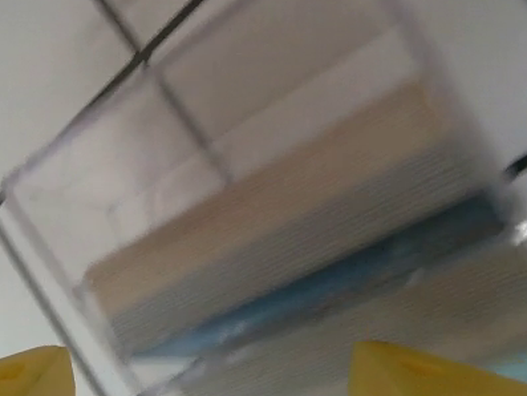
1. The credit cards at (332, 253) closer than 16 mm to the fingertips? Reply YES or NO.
NO
